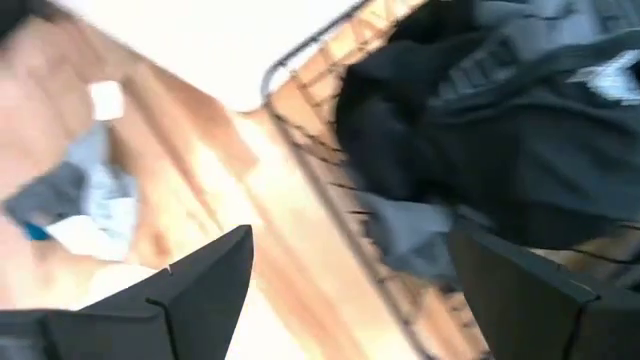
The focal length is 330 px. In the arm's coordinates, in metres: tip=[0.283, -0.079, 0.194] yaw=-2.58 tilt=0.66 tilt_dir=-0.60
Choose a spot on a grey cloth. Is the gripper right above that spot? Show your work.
Grey cloth: at (407, 225)
Going straight down, the gripper lands at: (389, 247)
Offset right in the picture ≈ 0.012 m
Offset up in the picture ≈ 0.013 m
Picture right, in the arm's axes = (cos(yaw), sin(yaw)) = (cos(-2.58), sin(-2.58)) = (-0.846, -0.533)
Picture up, in the arm's axes = (-sin(yaw), cos(yaw)) = (0.533, -0.846)
Move = offset right * picture right + offset up * picture up = 0.012 * (-0.846, -0.533) + 0.013 * (0.533, -0.846) = (-0.003, -0.017) m
Target = tip + move = (0.283, -0.079) + (-0.003, -0.017) = (0.280, -0.096) m
Distance to move = sqrt((-0.003)^2 + (-0.017)^2) = 0.017 m
Lined up (within 0.02 m)? 0.017 < 0.02, so yes
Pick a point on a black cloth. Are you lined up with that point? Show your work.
Black cloth: at (521, 151)
Going straight down, the gripper lands at: (389, 247)
Offset right in the picture ≈ 0.073 m
Offset up in the picture ≈ 0.048 m
Picture right, in the arm's axes = (cos(yaw), sin(yaw)) = (cos(-2.58), sin(-2.58)) = (-0.846, -0.533)
Picture up, in the arm's axes = (-sin(yaw), cos(yaw)) = (0.533, -0.846)
Move = offset right * picture right + offset up * picture up = 0.073 * (-0.846, -0.533) + 0.048 * (0.533, -0.846) = (-0.036, -0.080) m
Target = tip + move = (0.283, -0.079) + (-0.036, -0.080) = (0.247, -0.159) m
Distance to move = sqrt((-0.036)^2 + (-0.080)^2) = 0.088 m
Lined up (within 0.02 m)? 0.088 >= 0.02, so no
